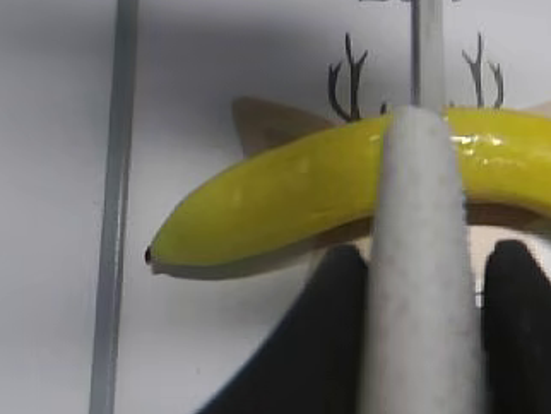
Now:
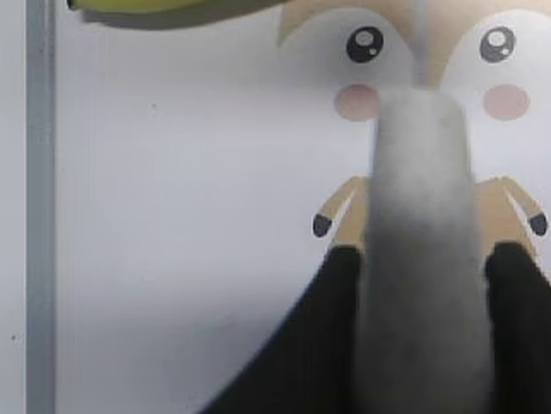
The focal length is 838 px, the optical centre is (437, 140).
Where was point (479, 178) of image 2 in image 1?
hidden
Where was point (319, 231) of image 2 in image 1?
out of view
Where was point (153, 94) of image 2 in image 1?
[202, 333]
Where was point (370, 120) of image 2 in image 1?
hidden
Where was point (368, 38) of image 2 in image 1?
hidden
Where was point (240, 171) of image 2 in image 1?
hidden
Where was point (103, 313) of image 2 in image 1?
out of view
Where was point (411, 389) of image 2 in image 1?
moved
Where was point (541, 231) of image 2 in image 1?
out of view
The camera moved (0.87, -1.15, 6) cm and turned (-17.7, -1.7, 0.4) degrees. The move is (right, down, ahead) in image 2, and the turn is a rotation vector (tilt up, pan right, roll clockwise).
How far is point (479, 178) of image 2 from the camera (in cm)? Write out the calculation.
Match in image 1: hidden, so can't triangulate
Depth by eye ≈ 24.0 cm
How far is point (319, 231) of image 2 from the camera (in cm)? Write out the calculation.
Match in image 1: out of view, so can't triangulate
Depth by eye ≈ 23.8 cm
